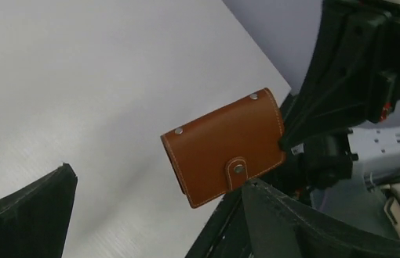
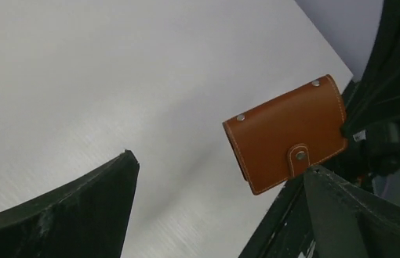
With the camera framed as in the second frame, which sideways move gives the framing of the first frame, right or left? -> right
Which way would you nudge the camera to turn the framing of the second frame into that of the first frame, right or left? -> right
